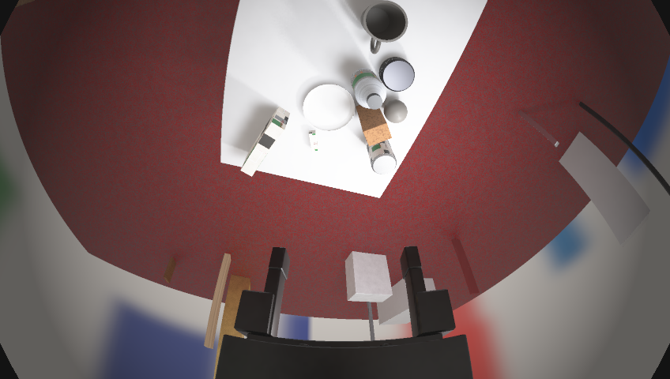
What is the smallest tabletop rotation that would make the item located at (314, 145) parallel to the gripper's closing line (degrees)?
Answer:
87 degrees
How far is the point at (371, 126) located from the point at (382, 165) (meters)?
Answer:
0.123 m
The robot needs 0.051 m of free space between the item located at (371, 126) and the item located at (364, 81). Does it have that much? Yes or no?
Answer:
no
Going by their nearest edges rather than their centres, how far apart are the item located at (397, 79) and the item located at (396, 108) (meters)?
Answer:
0.023 m
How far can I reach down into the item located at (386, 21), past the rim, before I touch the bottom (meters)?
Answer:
0.098 m
